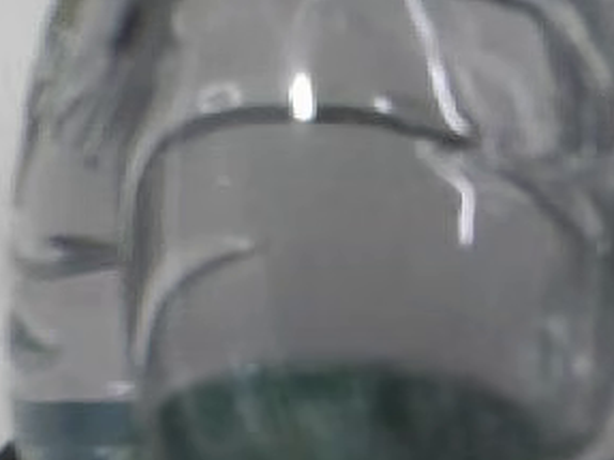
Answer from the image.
The depth of the spot at (125, 65) is 24.2 cm.
The distance separating the spot at (125, 65) and the spot at (45, 93) is roughly 2.0 cm.
The image puts the spot at (45, 93) at a depth of 24.6 cm.
The actual distance between the spot at (610, 123) and the spot at (54, 24) is close to 13.8 cm.
The camera sees the spot at (610, 123) at a depth of 26.4 cm.
The image puts the spot at (24, 65) at a depth of 24.6 cm.
